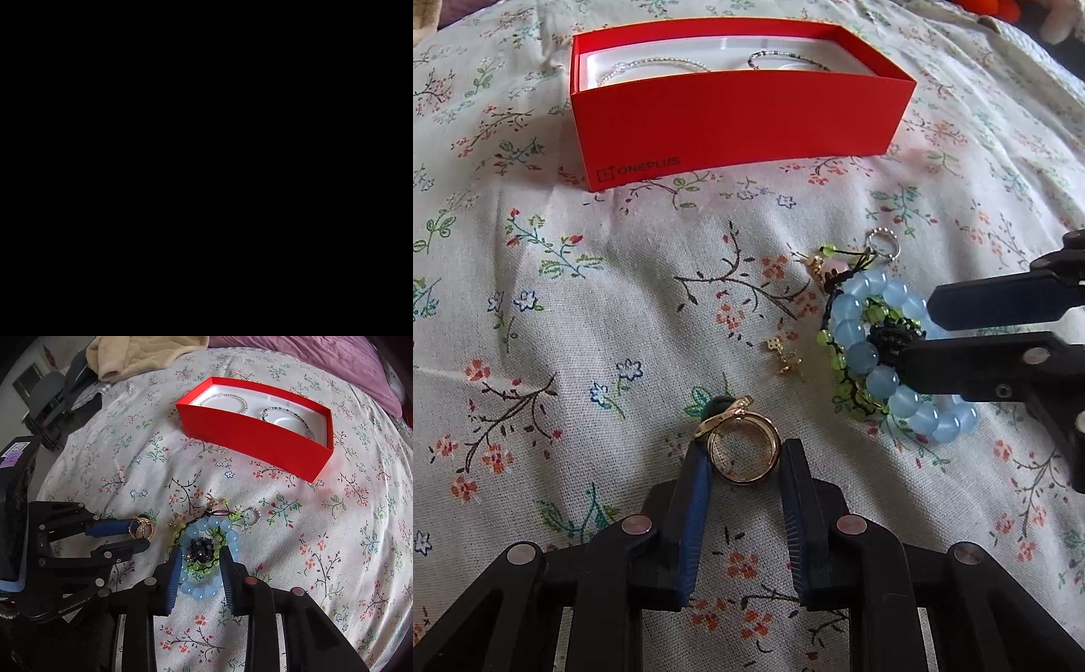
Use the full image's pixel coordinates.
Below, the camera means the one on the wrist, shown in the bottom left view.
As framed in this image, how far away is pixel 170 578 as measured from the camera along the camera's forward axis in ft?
0.25

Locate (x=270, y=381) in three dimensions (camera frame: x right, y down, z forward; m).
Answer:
(0.138, -0.261, 0.220)

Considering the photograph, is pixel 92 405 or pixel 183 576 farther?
pixel 92 405

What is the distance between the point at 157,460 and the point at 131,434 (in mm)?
97

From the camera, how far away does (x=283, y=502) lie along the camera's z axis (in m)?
0.15

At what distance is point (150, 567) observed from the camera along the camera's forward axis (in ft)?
0.47

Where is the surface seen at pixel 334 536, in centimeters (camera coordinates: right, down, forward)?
(13.3, 2.6, 11.6)

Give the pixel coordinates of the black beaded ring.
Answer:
(201, 550)

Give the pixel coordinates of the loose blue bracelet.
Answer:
(206, 591)

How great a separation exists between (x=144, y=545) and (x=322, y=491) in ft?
0.67

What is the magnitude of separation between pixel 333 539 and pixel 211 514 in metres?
0.13

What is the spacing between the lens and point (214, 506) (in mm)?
157

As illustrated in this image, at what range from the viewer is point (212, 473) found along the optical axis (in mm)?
168

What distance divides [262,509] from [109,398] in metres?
0.70

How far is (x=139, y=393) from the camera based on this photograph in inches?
13.62

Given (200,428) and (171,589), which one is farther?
(200,428)

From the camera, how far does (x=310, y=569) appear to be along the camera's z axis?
0.11m

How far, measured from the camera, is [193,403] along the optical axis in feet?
0.58

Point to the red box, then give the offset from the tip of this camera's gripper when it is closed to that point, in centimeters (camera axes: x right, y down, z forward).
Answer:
[257, 447], offset (6.0, -10.6, 2.7)

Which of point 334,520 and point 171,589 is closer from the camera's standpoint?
point 171,589
